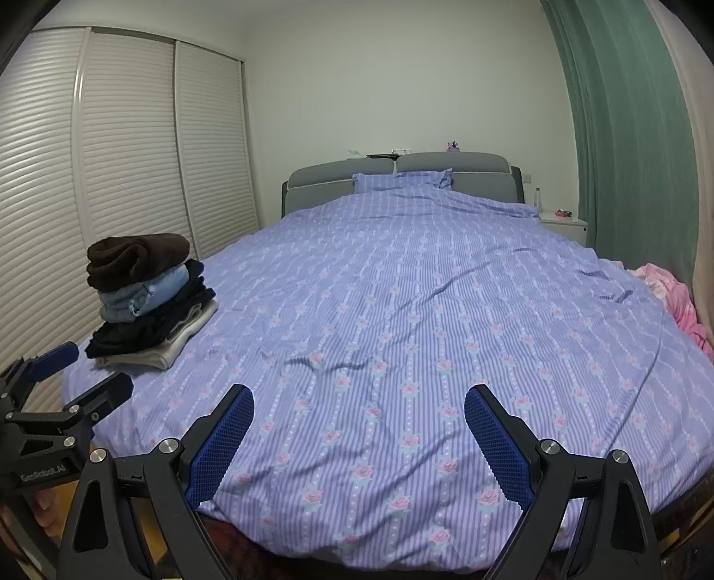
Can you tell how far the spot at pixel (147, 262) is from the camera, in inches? about 17.3 in
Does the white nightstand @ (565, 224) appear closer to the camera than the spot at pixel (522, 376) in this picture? no
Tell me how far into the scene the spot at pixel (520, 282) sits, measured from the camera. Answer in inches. about 23.8 in
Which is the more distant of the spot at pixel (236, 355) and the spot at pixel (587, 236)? the spot at pixel (587, 236)
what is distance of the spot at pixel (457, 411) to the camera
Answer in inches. about 12.5 in
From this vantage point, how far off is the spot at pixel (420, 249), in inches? about 35.4 in
